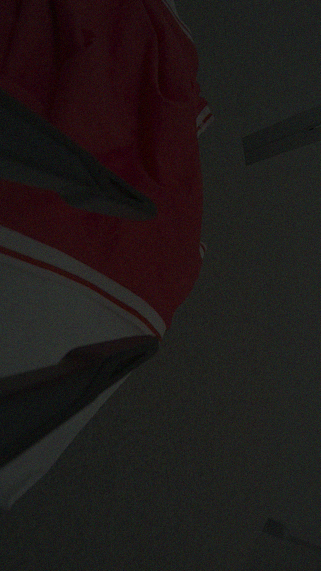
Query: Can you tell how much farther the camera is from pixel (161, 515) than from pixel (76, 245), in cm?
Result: 5.2 cm.
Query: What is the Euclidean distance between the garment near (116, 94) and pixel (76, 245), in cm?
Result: 11.0 cm.
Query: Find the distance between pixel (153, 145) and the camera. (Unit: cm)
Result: 20.3 cm.
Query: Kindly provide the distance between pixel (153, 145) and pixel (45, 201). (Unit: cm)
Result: 8.8 cm.
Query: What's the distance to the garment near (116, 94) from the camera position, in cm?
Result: 19.3 cm.
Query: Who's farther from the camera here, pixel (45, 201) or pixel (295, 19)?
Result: Pixel (295, 19).
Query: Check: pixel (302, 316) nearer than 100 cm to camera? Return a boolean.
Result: True
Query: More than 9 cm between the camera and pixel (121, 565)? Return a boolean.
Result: True
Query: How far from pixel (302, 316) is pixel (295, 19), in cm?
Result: 67.1 cm.
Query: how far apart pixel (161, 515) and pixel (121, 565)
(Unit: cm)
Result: 4.1 cm.
